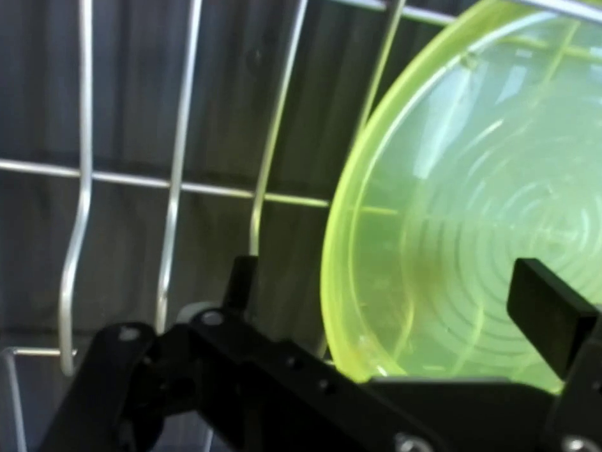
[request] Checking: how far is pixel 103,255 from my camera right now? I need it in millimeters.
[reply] 198 mm
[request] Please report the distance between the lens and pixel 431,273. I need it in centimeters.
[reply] 18.9 cm
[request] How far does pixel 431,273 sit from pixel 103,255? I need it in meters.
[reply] 0.137 m
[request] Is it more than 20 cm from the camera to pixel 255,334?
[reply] no
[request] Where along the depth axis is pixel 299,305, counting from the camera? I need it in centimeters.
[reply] 22.9 cm
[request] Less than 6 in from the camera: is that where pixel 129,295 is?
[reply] no
